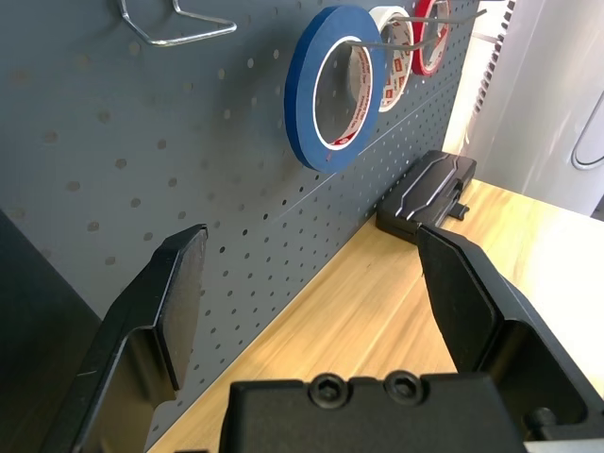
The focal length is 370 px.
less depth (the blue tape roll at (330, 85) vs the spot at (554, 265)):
blue tape roll at (330, 85)
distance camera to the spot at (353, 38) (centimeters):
25.1
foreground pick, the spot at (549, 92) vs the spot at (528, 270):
spot at (528, 270)
